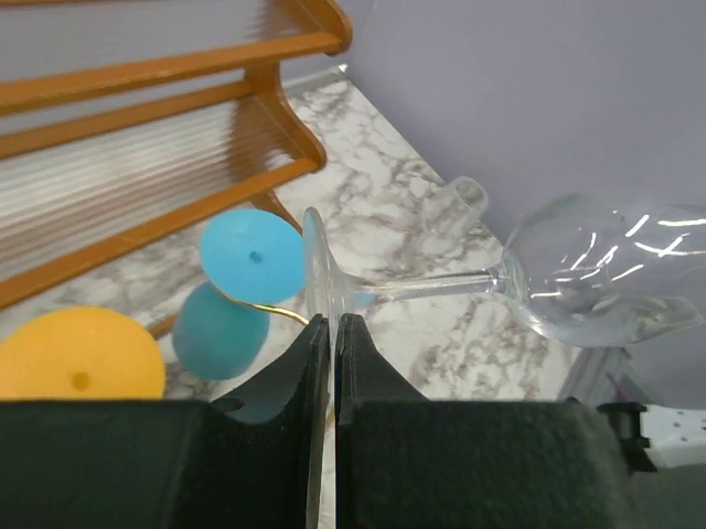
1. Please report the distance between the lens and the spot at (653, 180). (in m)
Estimated at 0.672m.
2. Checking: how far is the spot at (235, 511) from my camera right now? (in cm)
4.0cm.
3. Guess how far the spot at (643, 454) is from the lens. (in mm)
It's 529mm away.
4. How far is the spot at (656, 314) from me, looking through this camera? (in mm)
Estimated at 160mm.
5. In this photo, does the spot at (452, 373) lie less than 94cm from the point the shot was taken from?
Yes.
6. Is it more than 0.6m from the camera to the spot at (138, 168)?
No.
